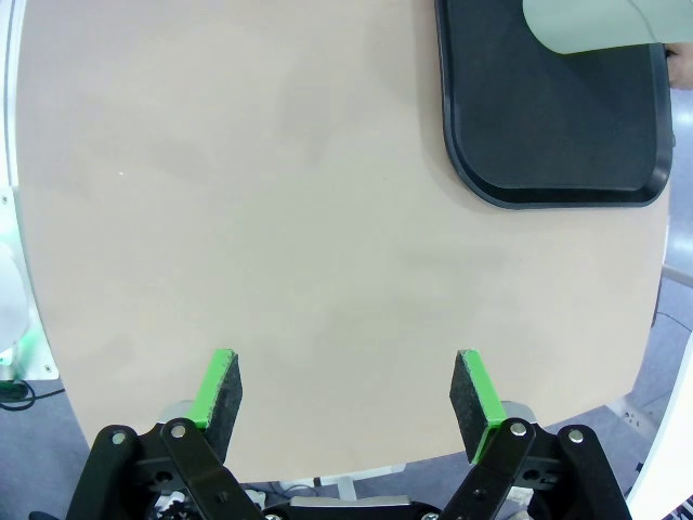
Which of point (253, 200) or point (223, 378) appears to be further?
point (253, 200)

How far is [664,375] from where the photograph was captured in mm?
1643

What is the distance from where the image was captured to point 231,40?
22.7cm

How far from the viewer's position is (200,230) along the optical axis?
260 mm

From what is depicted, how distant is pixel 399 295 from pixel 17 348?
45.6 centimetres

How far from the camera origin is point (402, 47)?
0.246m

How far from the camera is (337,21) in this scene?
9.22 inches

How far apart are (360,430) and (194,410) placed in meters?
0.259

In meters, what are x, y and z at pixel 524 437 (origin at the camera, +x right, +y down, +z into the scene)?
(0.044, 0.042, 0.084)

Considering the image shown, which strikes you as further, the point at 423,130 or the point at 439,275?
the point at 439,275

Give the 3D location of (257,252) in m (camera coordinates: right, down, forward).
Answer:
(-0.064, -0.011, 0.271)

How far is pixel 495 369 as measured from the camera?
0.332 m

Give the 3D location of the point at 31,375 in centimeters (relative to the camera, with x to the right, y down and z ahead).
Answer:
(-41.5, 13.9, 38.0)

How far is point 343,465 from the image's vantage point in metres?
0.340

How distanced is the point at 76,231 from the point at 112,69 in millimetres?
122

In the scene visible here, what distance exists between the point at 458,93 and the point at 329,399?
25.8 cm

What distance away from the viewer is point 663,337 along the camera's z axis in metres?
1.519

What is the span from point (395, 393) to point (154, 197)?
0.810 feet

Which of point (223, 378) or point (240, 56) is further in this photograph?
point (240, 56)

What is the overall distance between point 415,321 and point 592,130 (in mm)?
226

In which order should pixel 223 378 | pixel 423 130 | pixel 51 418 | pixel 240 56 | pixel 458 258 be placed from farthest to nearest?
pixel 51 418
pixel 458 258
pixel 423 130
pixel 240 56
pixel 223 378

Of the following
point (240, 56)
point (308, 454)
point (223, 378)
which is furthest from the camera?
point (308, 454)

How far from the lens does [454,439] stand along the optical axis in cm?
35.1
